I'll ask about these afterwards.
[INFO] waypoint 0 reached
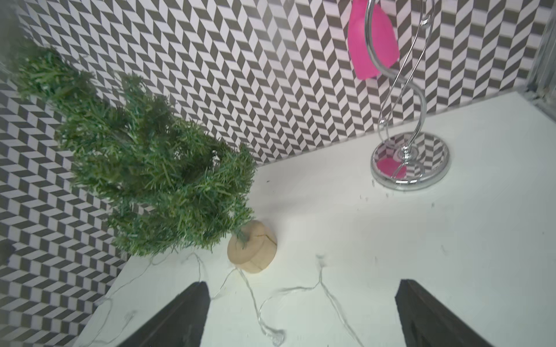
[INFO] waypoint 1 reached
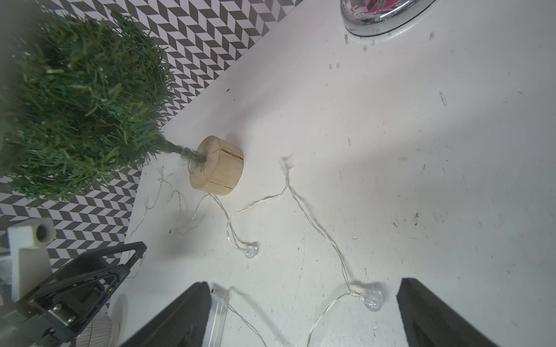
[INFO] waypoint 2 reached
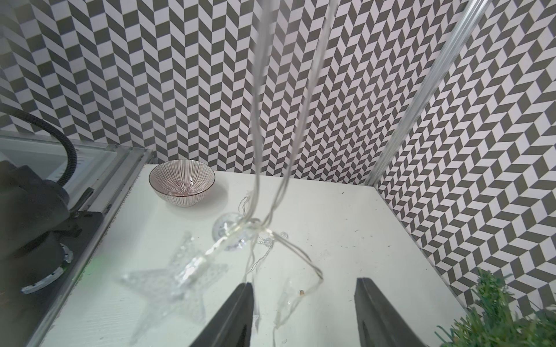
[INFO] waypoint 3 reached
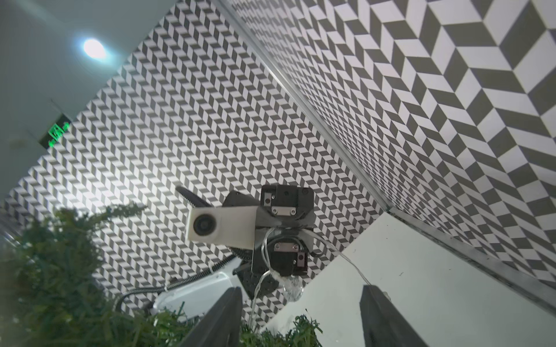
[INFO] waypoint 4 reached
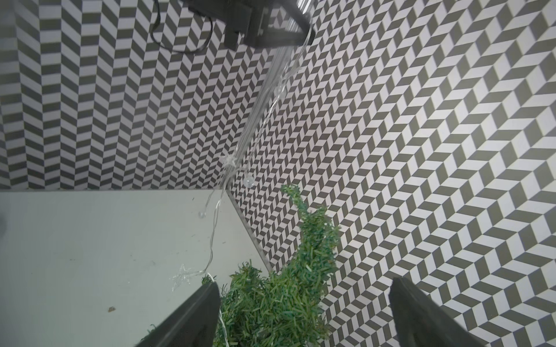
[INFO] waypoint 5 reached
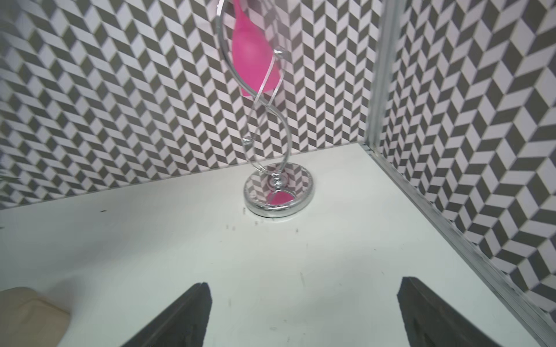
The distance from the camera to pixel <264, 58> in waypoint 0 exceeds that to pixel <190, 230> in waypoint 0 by 8.6 in.
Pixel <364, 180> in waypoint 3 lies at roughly 27.0 in from the camera.
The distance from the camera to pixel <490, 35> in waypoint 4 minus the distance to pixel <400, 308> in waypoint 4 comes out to 10.2 in.
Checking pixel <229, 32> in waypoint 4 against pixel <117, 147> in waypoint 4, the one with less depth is pixel <229, 32> in waypoint 4.
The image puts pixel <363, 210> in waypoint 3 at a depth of 27.8 in.
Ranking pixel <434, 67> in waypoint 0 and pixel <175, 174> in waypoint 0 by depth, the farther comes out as pixel <434, 67> in waypoint 0.
